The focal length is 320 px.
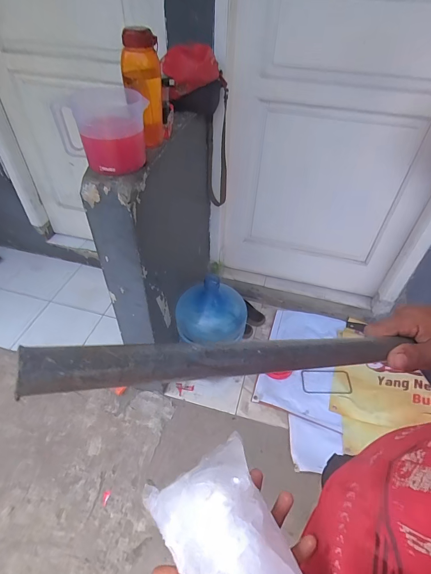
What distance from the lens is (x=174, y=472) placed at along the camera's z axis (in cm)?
125.9

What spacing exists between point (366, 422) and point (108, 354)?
1.34m

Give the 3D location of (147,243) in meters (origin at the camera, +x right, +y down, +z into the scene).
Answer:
(-0.311, -0.197, 1.453)

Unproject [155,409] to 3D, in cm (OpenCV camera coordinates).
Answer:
(-25.5, 52.2, 135.6)

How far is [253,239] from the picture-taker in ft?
5.26

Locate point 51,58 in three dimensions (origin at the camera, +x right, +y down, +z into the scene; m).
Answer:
(-0.633, -0.888, 1.237)

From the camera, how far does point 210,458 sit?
396mm

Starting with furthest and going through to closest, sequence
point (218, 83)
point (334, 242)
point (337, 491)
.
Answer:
1. point (334, 242)
2. point (218, 83)
3. point (337, 491)

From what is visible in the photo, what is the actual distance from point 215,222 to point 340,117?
0.66m

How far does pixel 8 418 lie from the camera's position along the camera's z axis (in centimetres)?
136.2

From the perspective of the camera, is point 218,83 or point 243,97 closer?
point 218,83

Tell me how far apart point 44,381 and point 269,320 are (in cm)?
152.2

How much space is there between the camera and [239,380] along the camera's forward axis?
1419mm

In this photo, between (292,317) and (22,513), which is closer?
(22,513)

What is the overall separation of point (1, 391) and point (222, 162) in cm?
136.4

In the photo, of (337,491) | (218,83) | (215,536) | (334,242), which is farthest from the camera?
(334,242)

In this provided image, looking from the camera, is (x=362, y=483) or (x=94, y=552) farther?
(x=94, y=552)

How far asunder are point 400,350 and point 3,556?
58.84 inches

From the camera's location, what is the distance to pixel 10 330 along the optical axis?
164.2 cm

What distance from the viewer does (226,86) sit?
1060 mm

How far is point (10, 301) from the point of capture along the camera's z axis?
168.9 centimetres

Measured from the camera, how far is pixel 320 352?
281mm

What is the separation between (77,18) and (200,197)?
0.76 meters
